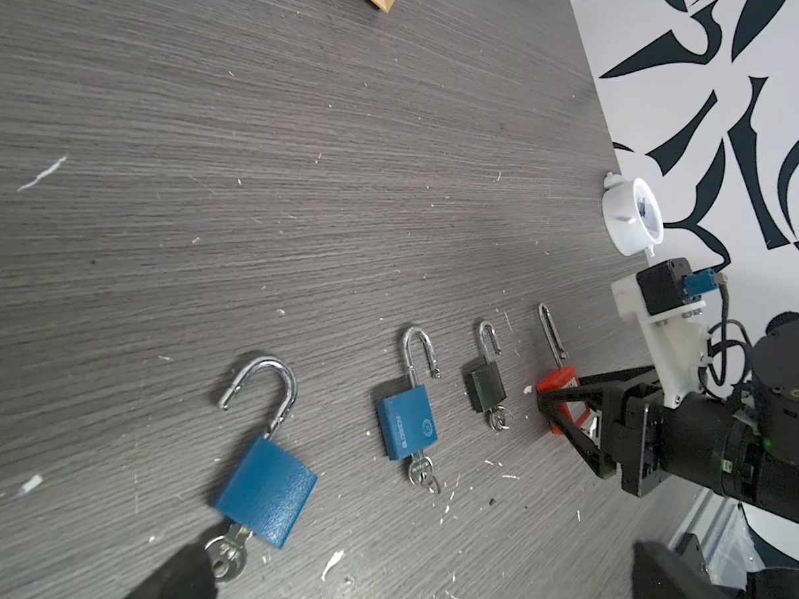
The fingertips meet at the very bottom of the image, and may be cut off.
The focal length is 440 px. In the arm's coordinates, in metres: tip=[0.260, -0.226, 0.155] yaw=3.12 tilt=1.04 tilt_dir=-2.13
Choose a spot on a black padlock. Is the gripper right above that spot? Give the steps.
Black padlock: at (483, 380)
Where the gripper would land: (197, 539)
Error right in the image ≈ 0.183 m
Error up in the image ≈ 0.093 m
Image right, in the arm's axes = (cos(yaw), sin(yaw)) = (cos(3.12), sin(3.12)) = (-1.000, 0.022)
Image up, in the arm's axes = (-sin(yaw), cos(yaw)) = (-0.022, -1.000)
Move = error right × image right + error up × image up = 0.183 × (-1.000, 0.022) + 0.093 × (-0.022, -1.000) = (-0.185, -0.089) m
Target = tip + move = (0.260, -0.226) + (-0.185, -0.089) = (0.075, -0.315) m
Length of the move = √((-0.185)² + (-0.089)²) = 0.205 m
Lined up (within 0.02 m)? 0.205 ≥ 0.02, so no
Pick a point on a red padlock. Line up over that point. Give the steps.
Red padlock: at (549, 383)
Where the gripper would land: (197, 539)
Error right in the image ≈ 0.270 m
Error up in the image ≈ 0.104 m
Image right, in the arm's axes = (cos(yaw), sin(yaw)) = (cos(3.12), sin(3.12)) = (-1.000, 0.022)
Image up, in the arm's axes = (-sin(yaw), cos(yaw)) = (-0.022, -1.000)
Move = error right × image right + error up × image up = 0.270 × (-1.000, 0.022) + 0.104 × (-0.022, -1.000) = (-0.272, -0.098) m
Target = tip + move = (0.260, -0.226) + (-0.272, -0.098) = (-0.012, -0.324) m
Length of the move = √((-0.272)² + (-0.098)²) = 0.289 m
Lined up to begin with (within 0.02 m)? 0.289 ≥ 0.02, so no
